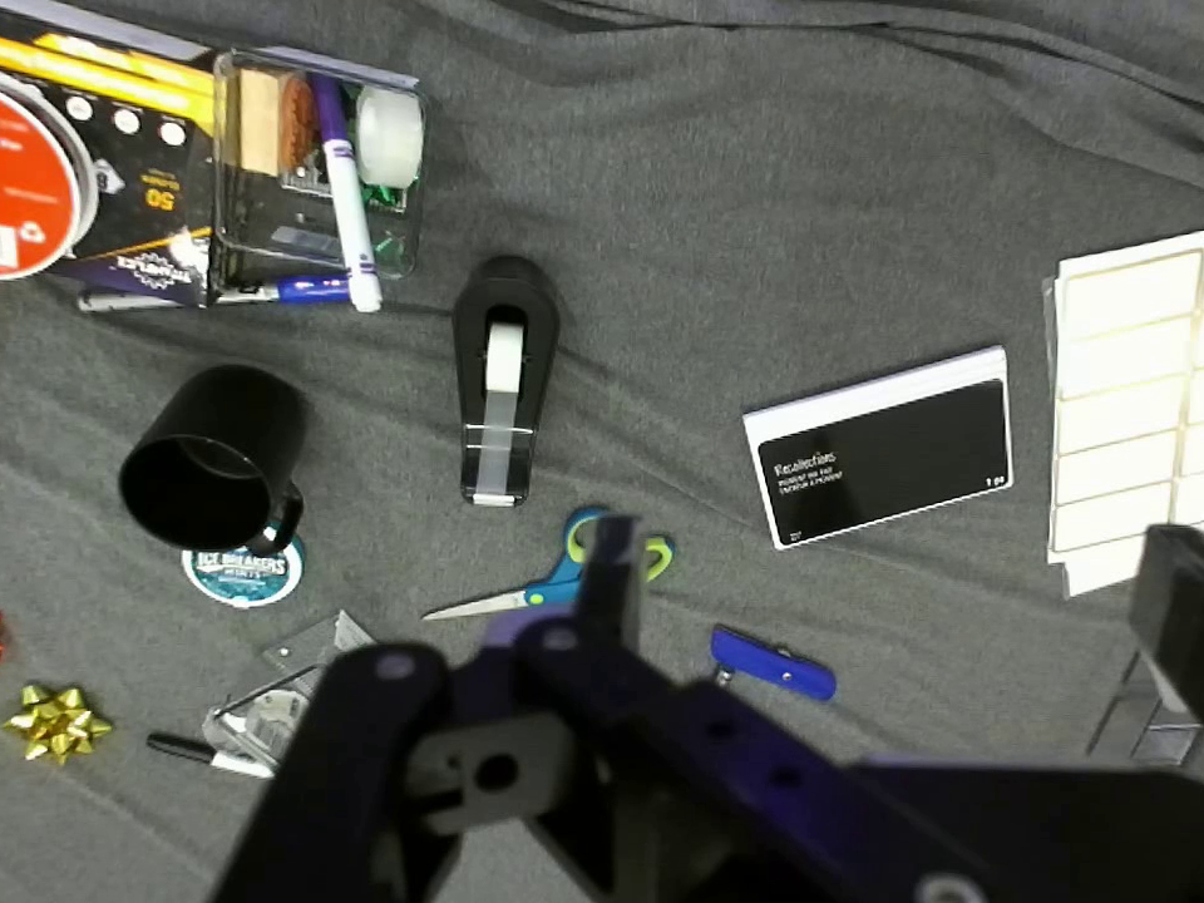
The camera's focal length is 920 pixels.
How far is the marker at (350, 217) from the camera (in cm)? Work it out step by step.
True size ≈ 13.2 cm
Edges: (323, 74), (368, 311)
Apparent size = √((368 − 323)² + (311 − 74)²) = 241 px
Depth = focal length × true size / apparent size = 920 × 13.2 / 241 = 50.4 cm
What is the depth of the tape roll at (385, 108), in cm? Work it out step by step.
True size ≈ 4.9 cm
Edges: (389, 90), (389, 187)
Apparent size = 187 − 90 = 97 px
Depth = focal length × true size / apparent size = 920 × 4.9 / 97 = 46.5 cm
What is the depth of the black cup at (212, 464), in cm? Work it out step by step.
True size ≈ 11.9 cm
Edges: (206, 551), (219, 366)
Apparent size = √((219 − 206)² + (551 − 366)²) = 185 px
Depth = focal length × true size / apparent size = 920 × 11.9 / 185 = 59.2 cm
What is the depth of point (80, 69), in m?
0.453
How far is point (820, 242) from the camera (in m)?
0.610
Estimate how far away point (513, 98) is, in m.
0.538
